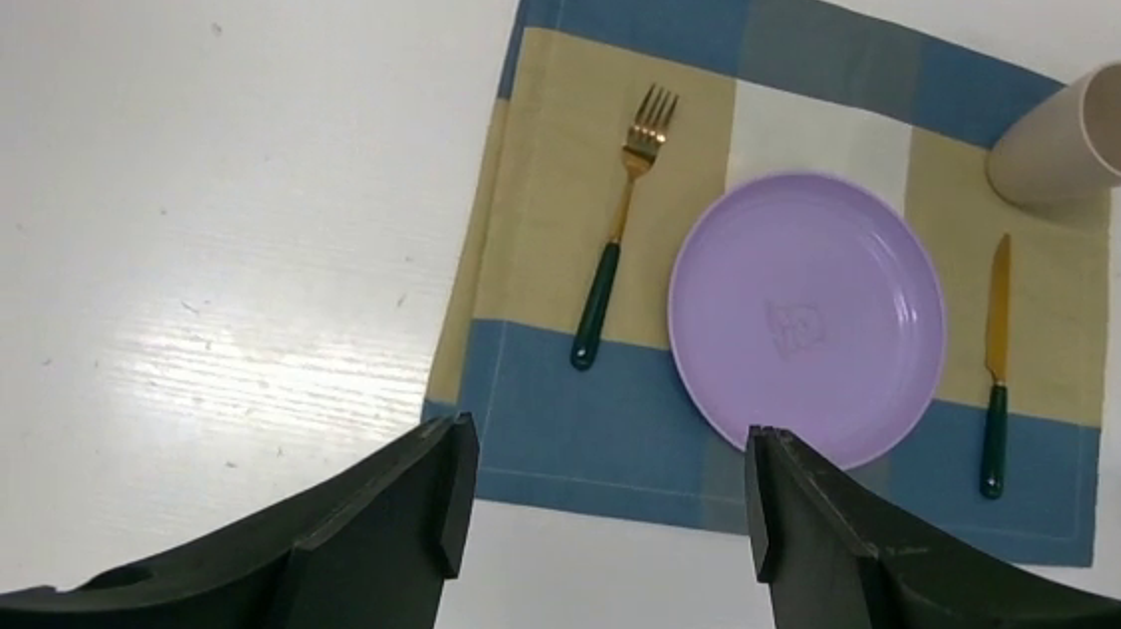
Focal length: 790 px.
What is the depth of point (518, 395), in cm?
48.0
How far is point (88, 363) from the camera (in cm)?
42.6
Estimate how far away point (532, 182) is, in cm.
49.8
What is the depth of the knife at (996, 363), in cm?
58.6
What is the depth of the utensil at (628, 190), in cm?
53.5
